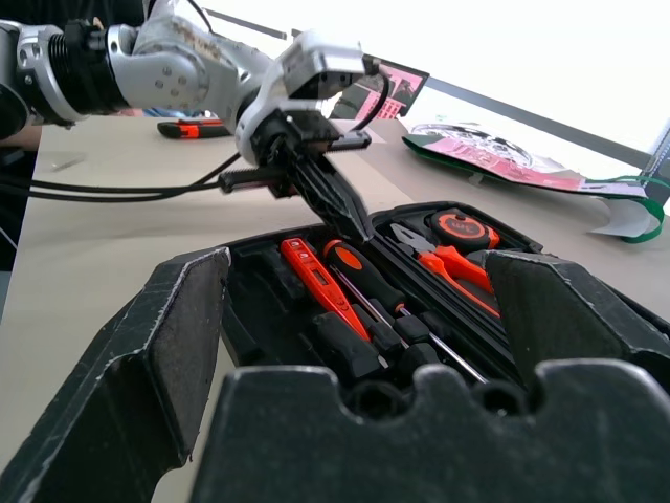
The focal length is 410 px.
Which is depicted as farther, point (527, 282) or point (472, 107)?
point (472, 107)

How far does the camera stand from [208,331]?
0.085 m

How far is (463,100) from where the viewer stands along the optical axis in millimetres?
998

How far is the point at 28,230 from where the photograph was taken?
1.066 feet

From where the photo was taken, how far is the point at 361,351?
241 mm

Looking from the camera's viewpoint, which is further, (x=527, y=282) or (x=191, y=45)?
(x=191, y=45)

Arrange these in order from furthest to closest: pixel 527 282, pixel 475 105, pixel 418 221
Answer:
pixel 475 105 > pixel 418 221 > pixel 527 282

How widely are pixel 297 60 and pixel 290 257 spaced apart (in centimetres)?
13.2

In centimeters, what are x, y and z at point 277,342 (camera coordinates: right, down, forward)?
(-3.2, 5.8, 25.5)

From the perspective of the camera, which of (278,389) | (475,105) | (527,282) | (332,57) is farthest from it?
(475,105)

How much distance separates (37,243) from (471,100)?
0.936 m

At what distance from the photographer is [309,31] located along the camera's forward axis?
26.3 centimetres

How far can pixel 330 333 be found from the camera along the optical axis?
0.825 ft

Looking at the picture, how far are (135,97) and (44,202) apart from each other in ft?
0.464

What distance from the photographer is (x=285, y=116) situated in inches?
11.41

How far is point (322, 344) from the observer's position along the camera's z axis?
25.2cm

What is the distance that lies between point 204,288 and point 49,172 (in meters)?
0.423

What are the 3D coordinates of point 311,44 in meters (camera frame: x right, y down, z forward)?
(-0.011, -0.126, 0.257)

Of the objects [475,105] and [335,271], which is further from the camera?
[475,105]

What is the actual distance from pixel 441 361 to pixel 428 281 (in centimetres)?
6.9

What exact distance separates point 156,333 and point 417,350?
20.4 cm

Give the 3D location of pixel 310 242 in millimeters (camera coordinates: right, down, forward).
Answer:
(-15, -4, 331)

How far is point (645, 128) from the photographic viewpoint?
29.57 inches
